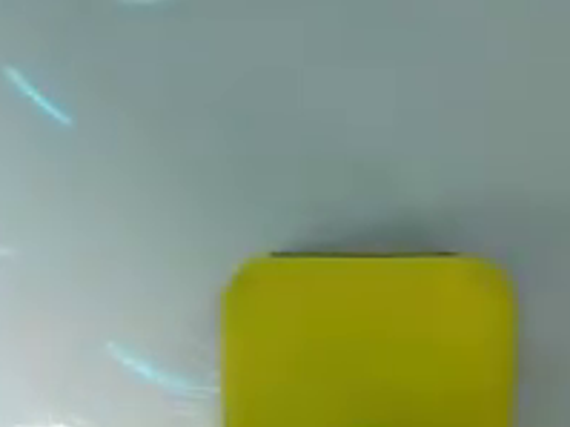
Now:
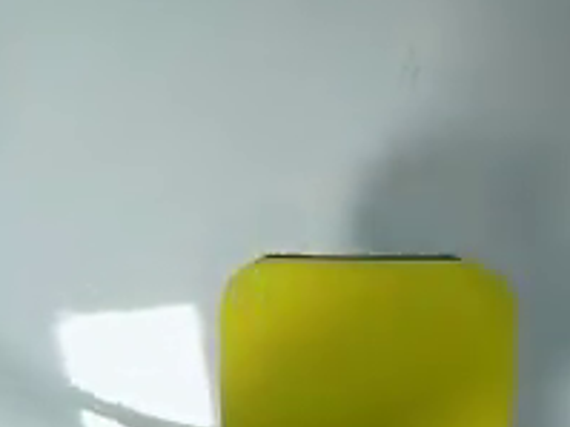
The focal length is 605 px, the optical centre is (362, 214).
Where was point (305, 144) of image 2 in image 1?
out of view
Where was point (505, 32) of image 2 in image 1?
out of view
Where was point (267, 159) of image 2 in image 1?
out of view
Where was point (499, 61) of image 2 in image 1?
out of view
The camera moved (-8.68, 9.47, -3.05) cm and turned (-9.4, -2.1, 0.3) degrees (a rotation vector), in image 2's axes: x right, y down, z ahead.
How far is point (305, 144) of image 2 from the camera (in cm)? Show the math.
Match in image 1: out of view, so can't triangulate
Depth ≈ 16.2 cm
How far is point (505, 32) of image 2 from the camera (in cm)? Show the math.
Match in image 1: out of view, so can't triangulate
Depth ≈ 15.9 cm
